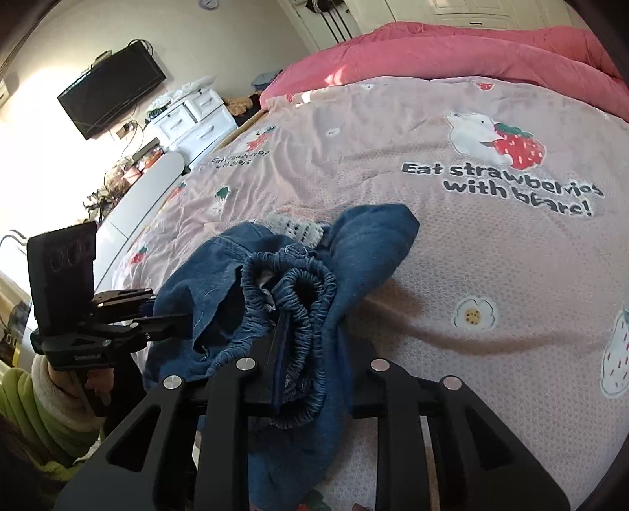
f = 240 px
the depth at pixel x=390, y=385 (mm)? Answer: 66
Tell me the distance from the viewpoint to pixel x=131, y=206. Answer in mm. Answer: 1074
Quick one: depth of the pants seen at x=370, y=239 (mm)? Answer: 129
Which is farther away in this picture, pixel x=308, y=375 or pixel x=509, y=270? Answer: pixel x=509, y=270
What distance separates pixel x=300, y=212 from the camera (mm)? Answer: 307
From the camera's point of view, which is nearer: pixel x=377, y=79 or pixel x=322, y=385? Answer: pixel x=322, y=385
Let me check the distance from pixel x=300, y=212 to the pants seen at x=370, y=239. Answer in mm. Answer: 191
